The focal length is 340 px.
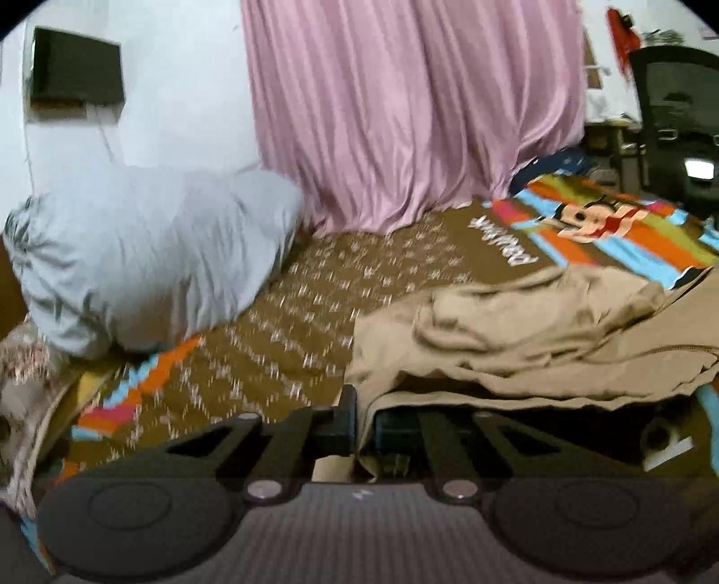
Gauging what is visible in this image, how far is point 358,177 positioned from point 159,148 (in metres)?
1.11

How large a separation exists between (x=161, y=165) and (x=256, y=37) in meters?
0.83

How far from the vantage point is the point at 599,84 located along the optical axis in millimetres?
1183

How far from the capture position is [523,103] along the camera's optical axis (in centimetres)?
121.2

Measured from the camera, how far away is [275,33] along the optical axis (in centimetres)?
104.3

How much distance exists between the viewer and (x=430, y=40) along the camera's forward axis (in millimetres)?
1073

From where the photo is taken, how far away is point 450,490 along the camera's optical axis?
2.28 inches

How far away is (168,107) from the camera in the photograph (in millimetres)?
1273

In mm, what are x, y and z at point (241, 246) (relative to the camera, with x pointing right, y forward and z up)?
(-334, 870, 182)

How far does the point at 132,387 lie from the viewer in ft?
1.90

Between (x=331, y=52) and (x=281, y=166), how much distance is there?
0.58m

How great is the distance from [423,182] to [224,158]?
97.1 centimetres

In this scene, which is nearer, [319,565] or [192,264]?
[319,565]

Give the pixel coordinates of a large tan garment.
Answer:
(517, 333)

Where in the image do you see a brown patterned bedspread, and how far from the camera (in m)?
(337, 306), 0.724 m

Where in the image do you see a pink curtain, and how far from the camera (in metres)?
[405, 112], 1.147 metres

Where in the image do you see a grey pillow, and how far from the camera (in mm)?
(148, 256), 608 mm

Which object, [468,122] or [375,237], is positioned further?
[468,122]

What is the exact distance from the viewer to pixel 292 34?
3.473ft

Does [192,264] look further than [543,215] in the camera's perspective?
No

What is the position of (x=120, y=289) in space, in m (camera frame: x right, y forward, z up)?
(-0.498, 0.552, 0.047)

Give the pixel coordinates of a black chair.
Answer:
(674,126)
